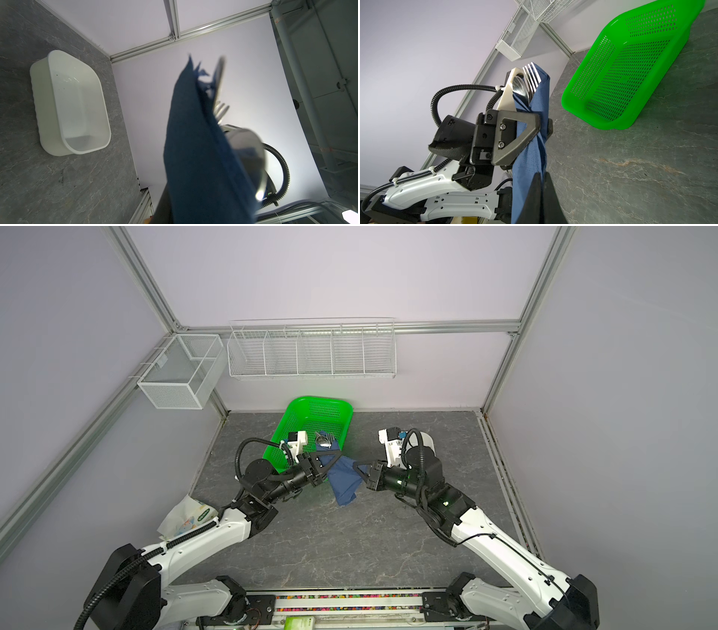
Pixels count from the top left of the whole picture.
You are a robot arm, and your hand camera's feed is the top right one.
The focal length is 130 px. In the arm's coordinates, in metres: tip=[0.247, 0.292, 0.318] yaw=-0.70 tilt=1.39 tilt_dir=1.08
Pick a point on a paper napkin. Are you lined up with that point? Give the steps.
Paper napkin: pixel (530, 158)
Where the gripper would land if lowered straight down: (664, 221)
Offset right in the picture ≈ -0.021 m
Offset up in the picture ≈ 0.025 m
Picture right, in the arm's axes = (cos(yaw), sin(yaw)) = (cos(-0.70), sin(-0.70)) = (0.765, -0.644)
Picture up, in the arm's axes = (-sin(yaw), cos(yaw)) = (0.644, 0.765)
Move = offset right × picture right + offset up × picture up = -0.021 × (0.765, -0.644) + 0.025 × (0.644, 0.765) = (0.000, 0.033) m
New position = tip + move = (0.247, 0.292) + (0.000, 0.033) = (0.247, 0.325) m
Distance to move = √(0.000² + 0.033²) = 0.033 m
Lined up (within 0.02 m)? 0.033 ≥ 0.02, so no
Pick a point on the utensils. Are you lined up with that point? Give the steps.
Utensils: pixel (528, 83)
Where the gripper would land if lowered straight down: (664, 221)
Offset right in the picture ≈ -0.002 m
Offset up in the picture ≈ 0.108 m
Picture right, in the arm's axes = (cos(yaw), sin(yaw)) = (cos(-0.70), sin(-0.70)) = (0.765, -0.644)
Picture up, in the arm's axes = (-sin(yaw), cos(yaw)) = (0.644, 0.765)
Move = offset right × picture right + offset up × picture up = -0.002 × (0.765, -0.644) + 0.108 × (0.644, 0.765) = (0.068, 0.084) m
New position = tip + move = (0.247, 0.292) + (0.068, 0.084) = (0.315, 0.376) m
Distance to move = √(0.068² + 0.084²) = 0.108 m
Lined up (within 0.02 m)? 0.108 ≥ 0.02, so no
